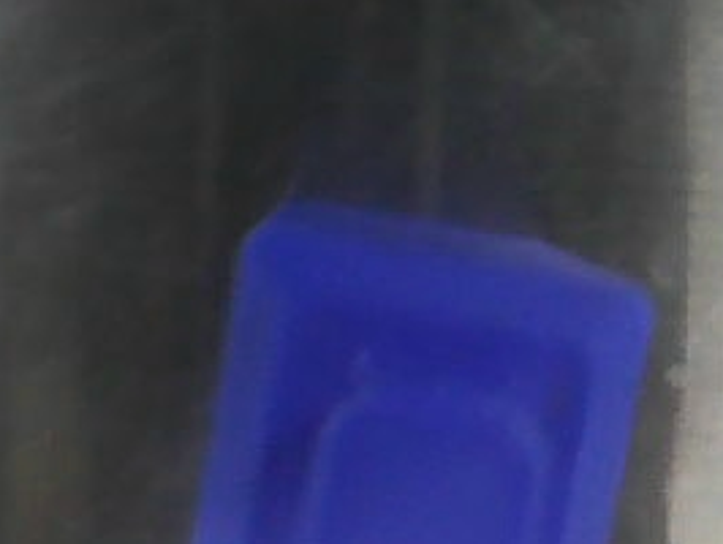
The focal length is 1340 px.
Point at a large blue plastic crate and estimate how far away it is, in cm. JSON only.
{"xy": [428, 412], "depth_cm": 15.7}
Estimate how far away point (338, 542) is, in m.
0.159
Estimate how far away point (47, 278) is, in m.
0.211
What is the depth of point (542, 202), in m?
0.211
